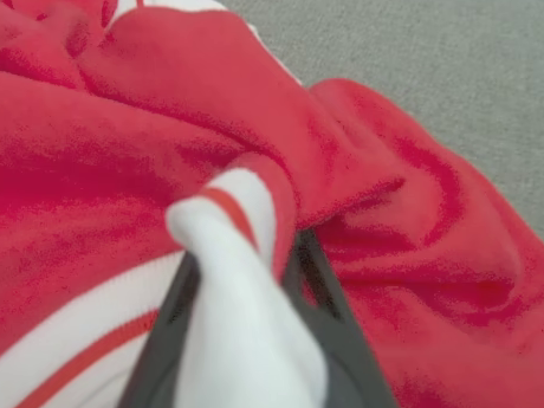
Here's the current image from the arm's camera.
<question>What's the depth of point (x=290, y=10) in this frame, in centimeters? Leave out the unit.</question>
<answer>22</answer>
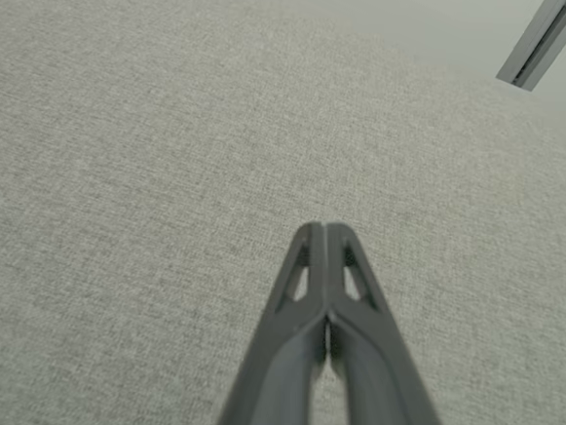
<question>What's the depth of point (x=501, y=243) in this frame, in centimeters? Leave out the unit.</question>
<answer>23</answer>
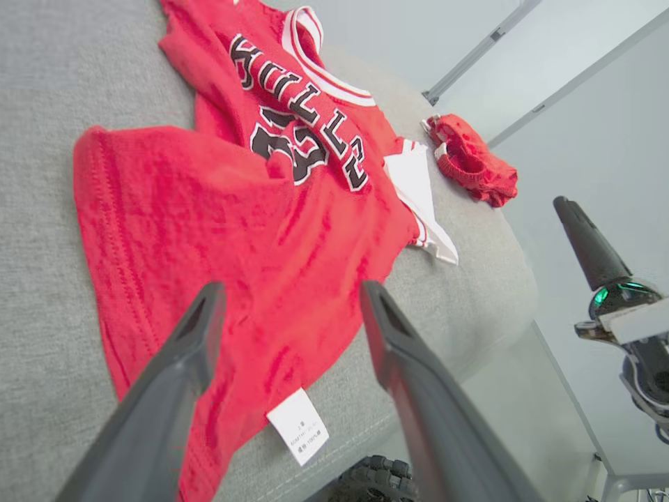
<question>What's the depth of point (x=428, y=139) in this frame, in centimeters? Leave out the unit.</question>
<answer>52</answer>
